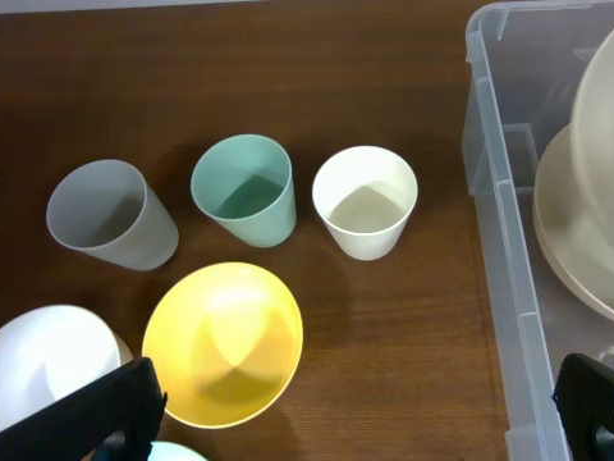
[request] How much reach is still needed along the approach axis to get level with the grey plastic cup at [110, 223] (centimetres)?
[reply] Around 25.4 cm.
[request] Do we move right or left to line up with the grey plastic cup at [110, 223]?
[reply] Left.
[request] Check whether the yellow round bowl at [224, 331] sits less than 10 cm away from the jaw tips. Reply YES or NO.
[reply] NO.
